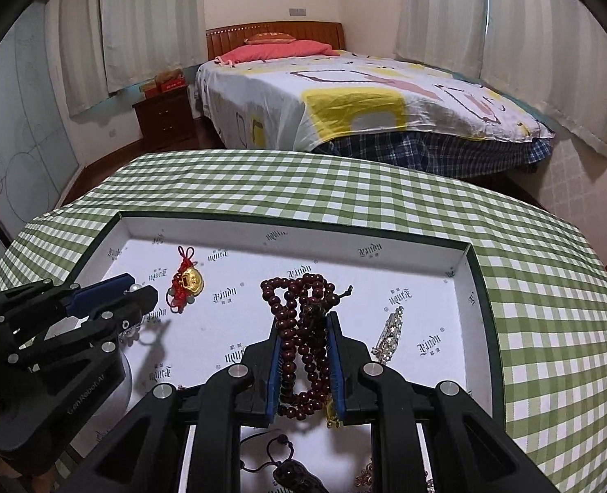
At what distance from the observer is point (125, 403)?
112 millimetres

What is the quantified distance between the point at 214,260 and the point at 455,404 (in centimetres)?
19.6

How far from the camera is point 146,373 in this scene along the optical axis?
132mm

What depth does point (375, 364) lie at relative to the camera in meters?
0.075

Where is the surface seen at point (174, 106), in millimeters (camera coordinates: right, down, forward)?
(-1015, -1118, 1565)

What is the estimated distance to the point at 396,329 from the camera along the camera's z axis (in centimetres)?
15.3

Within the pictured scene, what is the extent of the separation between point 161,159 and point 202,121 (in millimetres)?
1923

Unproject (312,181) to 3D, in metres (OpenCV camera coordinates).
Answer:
(0.011, -0.084, 0.316)

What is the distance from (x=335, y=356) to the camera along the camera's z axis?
3.28 inches

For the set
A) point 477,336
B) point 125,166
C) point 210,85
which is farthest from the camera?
point 210,85

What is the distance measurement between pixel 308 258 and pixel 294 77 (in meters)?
0.507

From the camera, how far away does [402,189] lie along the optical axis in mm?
300

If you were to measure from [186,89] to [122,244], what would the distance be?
75.68 inches

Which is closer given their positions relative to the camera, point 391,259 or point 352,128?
point 391,259

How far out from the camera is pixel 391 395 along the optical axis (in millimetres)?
60

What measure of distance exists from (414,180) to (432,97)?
33.8 cm

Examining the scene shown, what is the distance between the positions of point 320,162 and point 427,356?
0.297 meters

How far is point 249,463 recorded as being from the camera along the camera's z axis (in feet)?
0.316

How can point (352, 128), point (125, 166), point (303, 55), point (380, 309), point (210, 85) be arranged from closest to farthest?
point (380, 309), point (352, 128), point (125, 166), point (210, 85), point (303, 55)

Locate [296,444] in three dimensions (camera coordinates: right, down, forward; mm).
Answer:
(-4, 107, 106)

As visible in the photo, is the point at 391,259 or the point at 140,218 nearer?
the point at 391,259

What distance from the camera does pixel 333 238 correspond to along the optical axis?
0.184 meters

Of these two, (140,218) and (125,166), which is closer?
(140,218)
